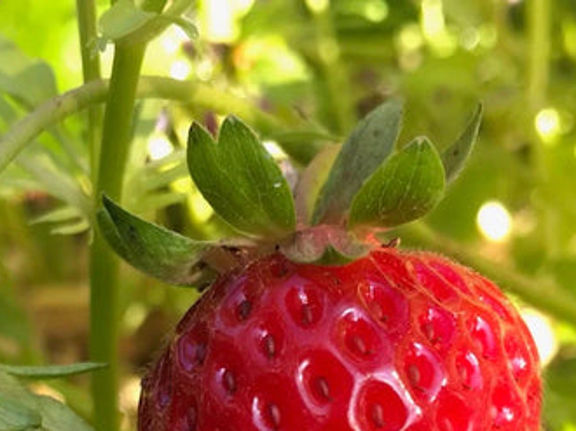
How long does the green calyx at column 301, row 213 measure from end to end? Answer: 1.2 inches.
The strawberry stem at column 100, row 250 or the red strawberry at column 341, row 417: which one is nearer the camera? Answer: The red strawberry.
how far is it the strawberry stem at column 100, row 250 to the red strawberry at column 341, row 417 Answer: 1.8 inches.
